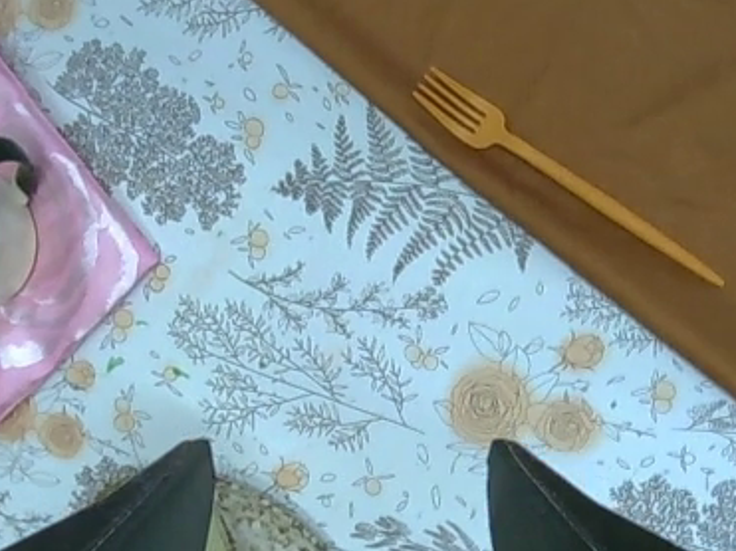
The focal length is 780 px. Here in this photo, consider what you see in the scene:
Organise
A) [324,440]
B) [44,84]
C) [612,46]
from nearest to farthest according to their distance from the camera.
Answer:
[612,46] → [324,440] → [44,84]

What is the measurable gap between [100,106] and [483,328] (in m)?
0.250

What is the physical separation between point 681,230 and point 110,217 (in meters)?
0.298

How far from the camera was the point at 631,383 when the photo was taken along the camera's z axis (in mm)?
395

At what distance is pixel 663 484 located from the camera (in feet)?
1.284

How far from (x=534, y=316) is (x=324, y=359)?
0.115 metres

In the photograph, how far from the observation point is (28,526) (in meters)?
0.461

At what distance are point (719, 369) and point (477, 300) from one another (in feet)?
0.405

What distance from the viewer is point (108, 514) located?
10.0 cm

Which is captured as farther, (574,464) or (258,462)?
(258,462)

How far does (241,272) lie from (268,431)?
0.295 ft

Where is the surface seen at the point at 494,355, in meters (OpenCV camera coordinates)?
(0.067, 0.043, 0.408)

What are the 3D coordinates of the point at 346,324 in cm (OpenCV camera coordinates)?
(-1.2, 2.7, 42.4)

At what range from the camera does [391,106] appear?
0.416m

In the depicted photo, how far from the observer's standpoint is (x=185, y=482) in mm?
120

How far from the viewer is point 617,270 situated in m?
0.391

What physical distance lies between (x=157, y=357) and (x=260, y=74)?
168 millimetres

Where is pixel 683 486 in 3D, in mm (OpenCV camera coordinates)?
(161, 108, 389)

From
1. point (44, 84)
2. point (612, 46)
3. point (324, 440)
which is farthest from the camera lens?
point (44, 84)

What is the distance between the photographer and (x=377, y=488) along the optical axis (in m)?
0.420

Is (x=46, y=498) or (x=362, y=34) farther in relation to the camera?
(x=46, y=498)

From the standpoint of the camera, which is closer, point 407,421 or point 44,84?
point 407,421

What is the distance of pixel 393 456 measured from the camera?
41.8 centimetres
